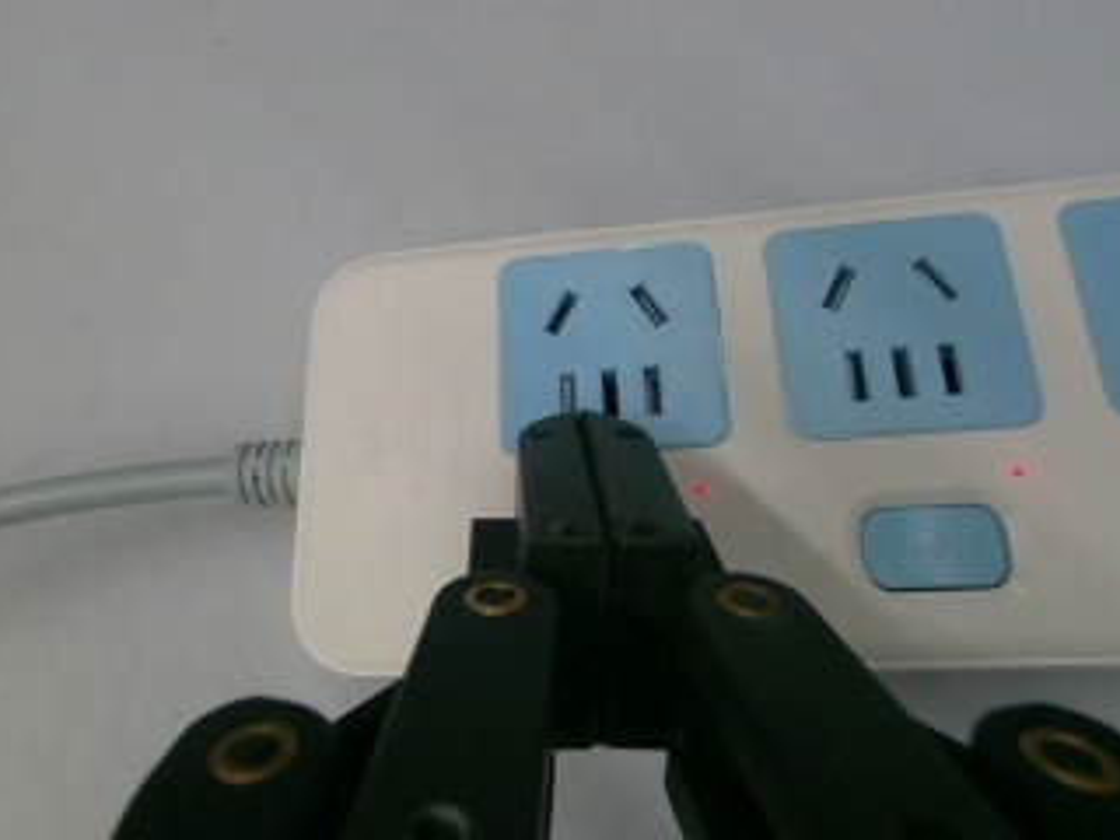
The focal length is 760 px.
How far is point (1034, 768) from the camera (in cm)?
5.0
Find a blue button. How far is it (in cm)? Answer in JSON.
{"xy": [936, 551], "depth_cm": 10.0}
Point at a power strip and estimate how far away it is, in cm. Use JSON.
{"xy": [971, 470], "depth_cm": 10.2}
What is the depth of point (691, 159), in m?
0.157
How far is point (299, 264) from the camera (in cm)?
16.7
